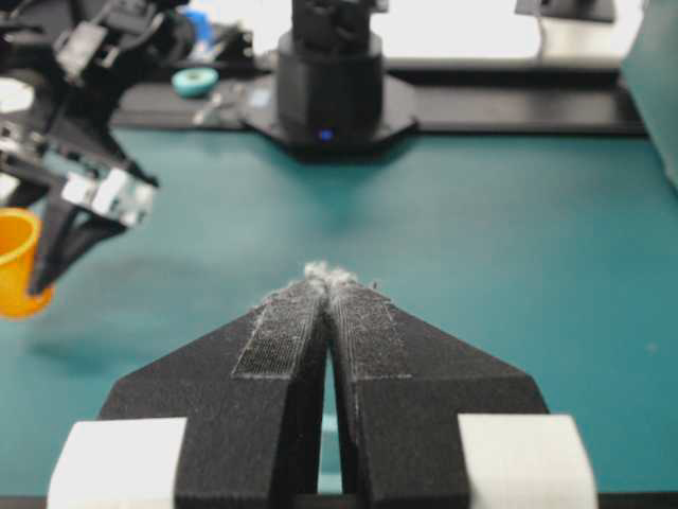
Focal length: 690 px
[INFO] the spot at pixel (176, 206) camera range (metres): 0.651
[INFO] the spot at pixel (250, 243) camera range (metres): 0.597
[INFO] the spot at pixel (124, 67) camera range (metres): 0.498
[INFO] the spot at pixel (165, 145) camera range (metres): 0.750
[INFO] the spot at pixel (212, 364) camera range (metres): 0.078
[INFO] the spot at pixel (101, 185) camera range (metres): 0.459
